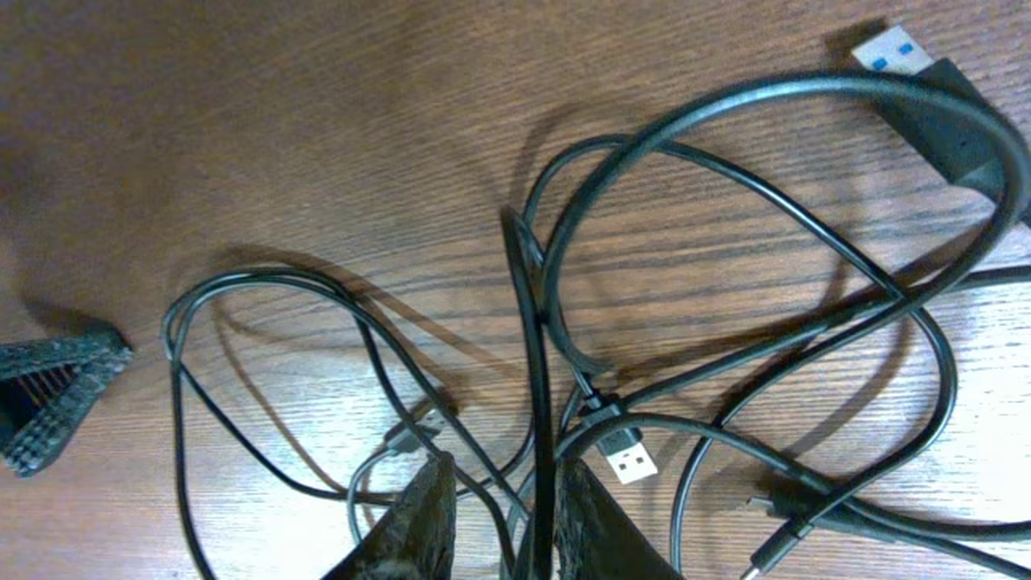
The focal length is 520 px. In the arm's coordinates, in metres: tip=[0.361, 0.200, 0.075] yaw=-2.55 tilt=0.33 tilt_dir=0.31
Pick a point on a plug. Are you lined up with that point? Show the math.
Plug: at (621, 445)
Spot straight below the gripper: (593, 315)
Offset right in the image ≈ 0.012 m
Offset up in the image ≈ -0.044 m
Image right, in the arm's axes = (cos(yaw), sin(yaw)) = (cos(-2.55), sin(-2.55)) = (-0.830, -0.558)
Image up, in the arm's axes = (-sin(yaw), cos(yaw)) = (0.558, -0.830)
Move = offset right × image right + offset up × image up = 0.012 × (-0.830, -0.558) + (-0.044) × (0.558, -0.830) = (-0.035, 0.030) m
Target = tip + move = (0.361, 0.200) + (-0.035, 0.030) = (0.326, 0.230) m
Distance to move = √((-0.035)² + 0.030²) = 0.046 m
Lined up (within 0.02 m)? 0.046 ≥ 0.02, so no
